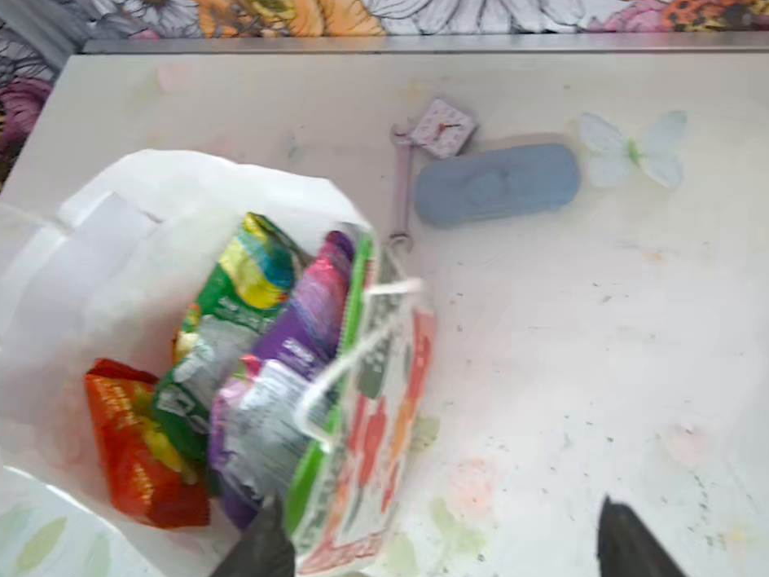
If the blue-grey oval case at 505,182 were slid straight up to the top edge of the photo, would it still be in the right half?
yes

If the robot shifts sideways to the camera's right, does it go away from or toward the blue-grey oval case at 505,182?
toward

